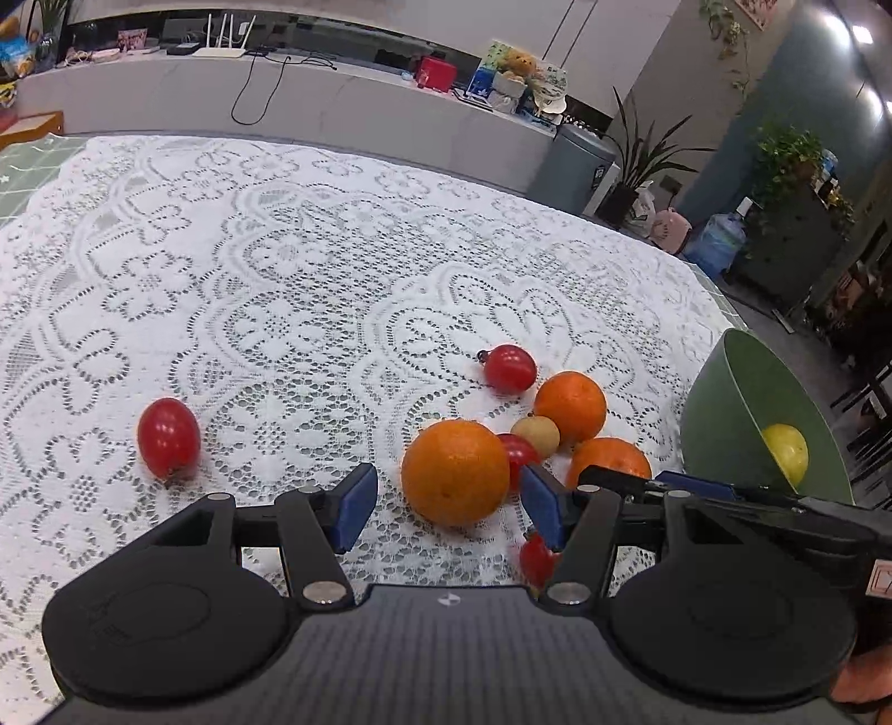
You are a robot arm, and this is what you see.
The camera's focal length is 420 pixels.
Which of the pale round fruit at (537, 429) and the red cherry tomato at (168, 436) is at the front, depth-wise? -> The red cherry tomato
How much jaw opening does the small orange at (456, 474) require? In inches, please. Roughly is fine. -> 2 inches
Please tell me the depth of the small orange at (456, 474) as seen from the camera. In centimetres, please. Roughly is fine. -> 16 centimetres
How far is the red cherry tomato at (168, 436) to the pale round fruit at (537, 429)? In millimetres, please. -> 178 millimetres
